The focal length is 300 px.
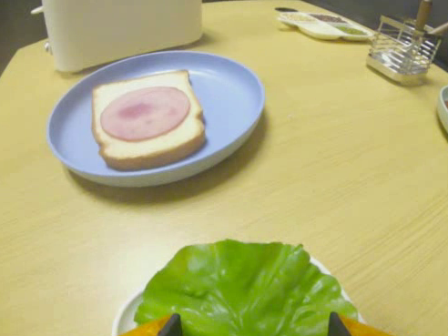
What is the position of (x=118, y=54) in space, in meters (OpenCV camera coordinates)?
(-0.152, -0.187, 0.377)

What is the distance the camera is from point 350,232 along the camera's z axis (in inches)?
8.22

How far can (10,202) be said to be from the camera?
231 millimetres

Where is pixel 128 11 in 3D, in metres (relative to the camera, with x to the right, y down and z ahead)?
(-0.132, -0.241, 0.330)

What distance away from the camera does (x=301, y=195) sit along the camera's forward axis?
23.5 centimetres

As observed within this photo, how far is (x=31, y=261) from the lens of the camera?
0.19 m

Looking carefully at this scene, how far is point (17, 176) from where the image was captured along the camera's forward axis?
0.835 feet

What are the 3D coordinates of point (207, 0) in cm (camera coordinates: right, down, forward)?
(-7.3, -61.8, 81.3)

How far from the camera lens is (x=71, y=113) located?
0.29 metres

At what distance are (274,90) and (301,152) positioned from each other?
4.67 inches

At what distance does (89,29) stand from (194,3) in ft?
0.48

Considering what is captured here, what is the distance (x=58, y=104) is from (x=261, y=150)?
0.22m

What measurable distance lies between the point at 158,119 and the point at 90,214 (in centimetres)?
11.0

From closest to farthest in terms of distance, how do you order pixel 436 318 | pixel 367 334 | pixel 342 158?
pixel 367 334 < pixel 436 318 < pixel 342 158

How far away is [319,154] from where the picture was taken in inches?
10.59

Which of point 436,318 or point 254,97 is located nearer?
point 436,318

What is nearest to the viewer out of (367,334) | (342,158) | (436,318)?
(367,334)

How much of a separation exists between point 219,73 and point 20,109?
28.3 cm

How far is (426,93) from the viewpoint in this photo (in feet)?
1.20

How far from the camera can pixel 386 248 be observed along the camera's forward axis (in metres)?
0.20

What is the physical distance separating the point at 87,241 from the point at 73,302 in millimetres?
54

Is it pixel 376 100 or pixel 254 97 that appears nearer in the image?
pixel 254 97

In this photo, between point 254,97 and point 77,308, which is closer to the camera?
point 77,308
